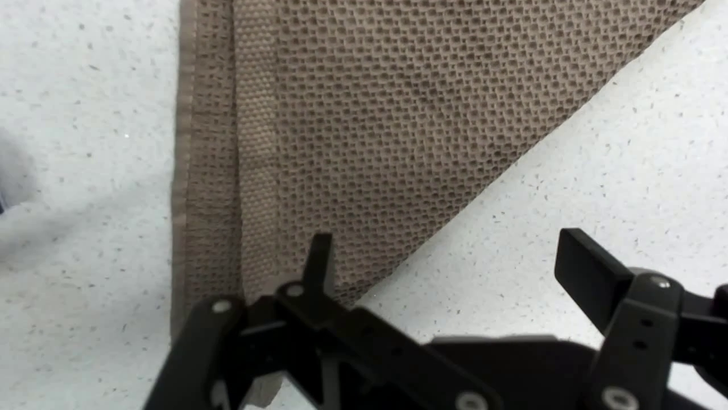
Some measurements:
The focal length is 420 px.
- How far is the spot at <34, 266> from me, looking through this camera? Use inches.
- Approximately 8 in.
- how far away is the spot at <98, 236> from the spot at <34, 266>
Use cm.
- Approximately 3 cm.
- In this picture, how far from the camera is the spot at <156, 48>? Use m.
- Approximately 0.18 m.
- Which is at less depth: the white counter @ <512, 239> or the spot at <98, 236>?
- The spot at <98, 236>.
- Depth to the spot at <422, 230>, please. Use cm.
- Approximately 22 cm.
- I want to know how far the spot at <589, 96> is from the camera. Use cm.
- Approximately 20 cm.
